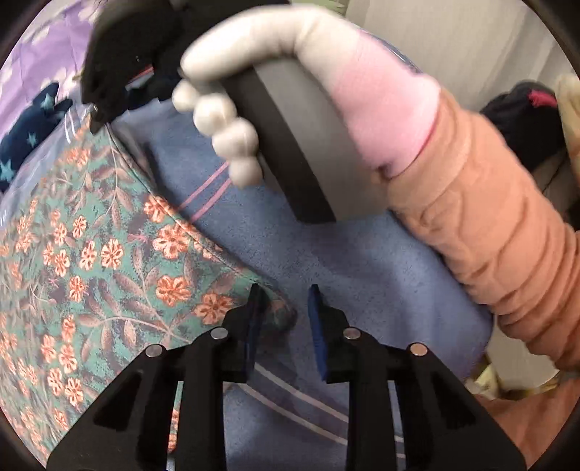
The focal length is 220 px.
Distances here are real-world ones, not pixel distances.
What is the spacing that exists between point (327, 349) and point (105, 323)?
0.127 meters

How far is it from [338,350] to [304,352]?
4.0cm

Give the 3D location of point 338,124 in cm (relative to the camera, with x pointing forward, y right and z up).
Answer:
(6.4, 1.6, 3.5)

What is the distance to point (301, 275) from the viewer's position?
0.409ft

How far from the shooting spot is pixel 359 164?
67mm

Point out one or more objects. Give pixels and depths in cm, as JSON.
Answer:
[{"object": "floral cloth", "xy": [108, 253], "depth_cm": 11.1}]

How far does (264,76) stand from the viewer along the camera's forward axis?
60 millimetres

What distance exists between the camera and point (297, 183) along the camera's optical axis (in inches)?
2.88

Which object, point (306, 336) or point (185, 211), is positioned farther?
point (185, 211)

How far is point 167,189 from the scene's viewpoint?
139 millimetres

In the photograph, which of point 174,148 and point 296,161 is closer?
point 296,161

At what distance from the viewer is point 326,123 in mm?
63

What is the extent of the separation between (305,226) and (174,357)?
0.332ft

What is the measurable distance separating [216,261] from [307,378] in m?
0.081

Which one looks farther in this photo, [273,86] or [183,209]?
[183,209]

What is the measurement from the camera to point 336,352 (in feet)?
0.234

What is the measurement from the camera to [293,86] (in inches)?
2.38

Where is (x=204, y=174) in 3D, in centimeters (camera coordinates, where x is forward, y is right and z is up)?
(14.4, -5.7, 4.3)
